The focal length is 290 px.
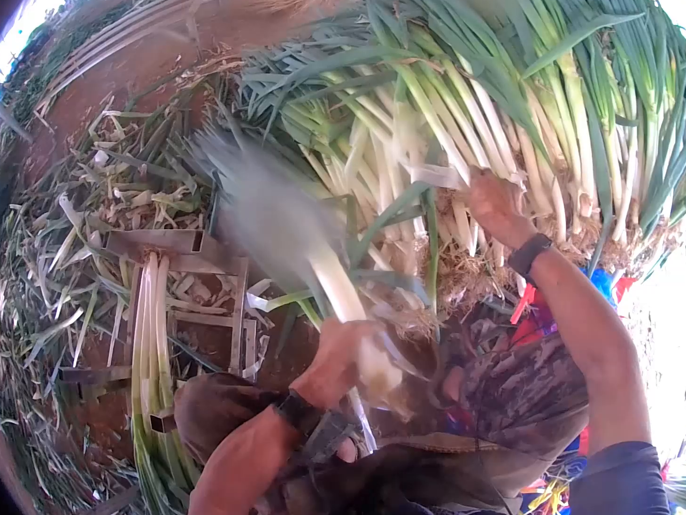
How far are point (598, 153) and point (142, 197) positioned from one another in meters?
1.257

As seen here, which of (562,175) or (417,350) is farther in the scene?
(417,350)

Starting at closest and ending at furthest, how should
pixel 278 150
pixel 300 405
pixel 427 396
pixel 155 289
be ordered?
pixel 300 405
pixel 155 289
pixel 427 396
pixel 278 150

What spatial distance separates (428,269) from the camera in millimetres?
558

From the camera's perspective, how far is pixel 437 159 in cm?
54.4

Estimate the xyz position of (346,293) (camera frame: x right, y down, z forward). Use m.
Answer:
(0.005, 0.055, 0.439)

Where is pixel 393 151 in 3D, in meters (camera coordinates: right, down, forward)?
(0.098, -0.215, 0.551)

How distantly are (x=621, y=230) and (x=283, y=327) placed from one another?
916 millimetres

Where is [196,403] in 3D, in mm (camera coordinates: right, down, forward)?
(-189, 178, 293)

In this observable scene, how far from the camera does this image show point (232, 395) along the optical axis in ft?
0.996

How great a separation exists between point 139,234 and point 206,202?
0.238 meters

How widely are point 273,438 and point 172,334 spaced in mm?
621

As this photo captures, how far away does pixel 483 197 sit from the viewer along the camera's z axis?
379 mm

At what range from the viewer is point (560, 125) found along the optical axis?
44.9 cm

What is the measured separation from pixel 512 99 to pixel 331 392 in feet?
2.044

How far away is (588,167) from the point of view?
43.4 cm

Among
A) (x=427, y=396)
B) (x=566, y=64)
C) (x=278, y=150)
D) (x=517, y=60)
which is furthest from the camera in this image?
(x=278, y=150)

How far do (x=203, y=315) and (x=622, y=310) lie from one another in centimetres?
152.6

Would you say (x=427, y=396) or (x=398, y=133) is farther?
(x=427, y=396)

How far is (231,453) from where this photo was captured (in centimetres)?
25.6

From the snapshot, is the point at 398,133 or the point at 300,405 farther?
the point at 398,133

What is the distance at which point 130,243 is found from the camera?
0.593 m

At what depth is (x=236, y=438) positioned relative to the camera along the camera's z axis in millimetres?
274
